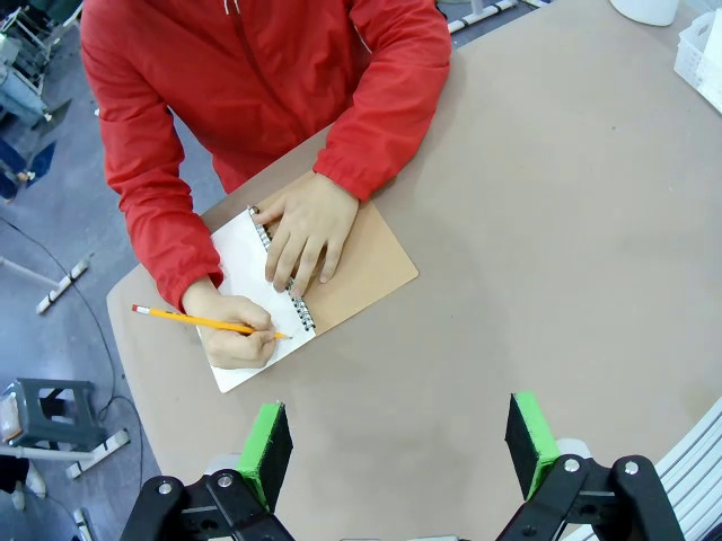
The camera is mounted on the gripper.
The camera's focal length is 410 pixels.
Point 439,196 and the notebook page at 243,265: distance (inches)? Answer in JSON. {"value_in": 10.4}
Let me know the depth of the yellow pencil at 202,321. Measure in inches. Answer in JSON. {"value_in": 16.8}
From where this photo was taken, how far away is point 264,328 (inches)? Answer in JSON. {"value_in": 17.7}
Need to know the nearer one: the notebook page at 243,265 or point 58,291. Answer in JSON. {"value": "notebook page at 243,265"}
